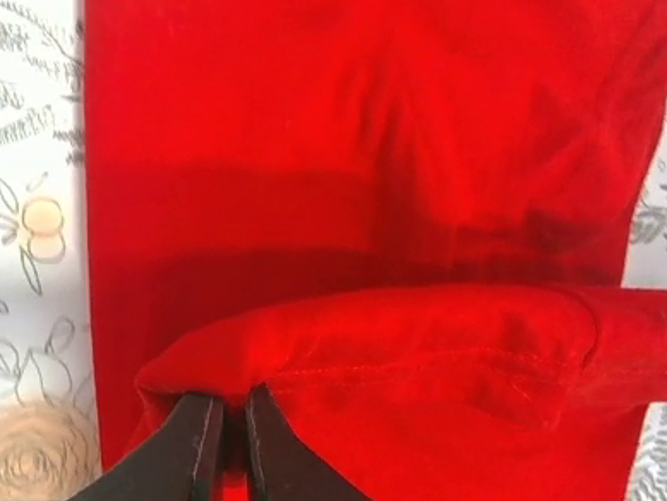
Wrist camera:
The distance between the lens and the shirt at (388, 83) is 21.3 cm.
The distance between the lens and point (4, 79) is 15.8 cm.
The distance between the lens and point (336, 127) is 20.7 cm.
